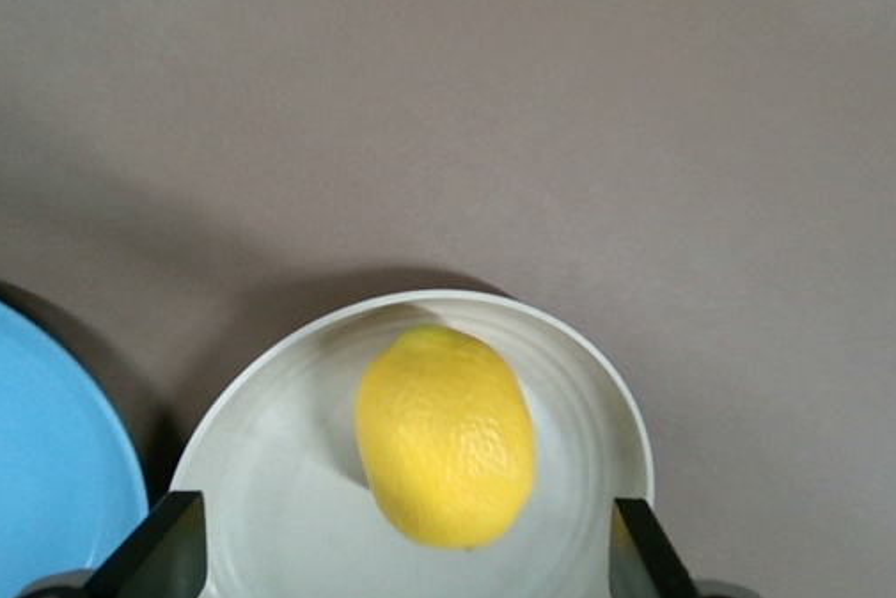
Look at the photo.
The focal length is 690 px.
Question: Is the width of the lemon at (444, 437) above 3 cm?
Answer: yes

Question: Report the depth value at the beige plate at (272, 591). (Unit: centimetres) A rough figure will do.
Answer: 28 cm

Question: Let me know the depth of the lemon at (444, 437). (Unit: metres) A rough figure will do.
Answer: 0.24 m

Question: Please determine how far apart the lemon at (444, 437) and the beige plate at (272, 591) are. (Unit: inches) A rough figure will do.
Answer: 4 in

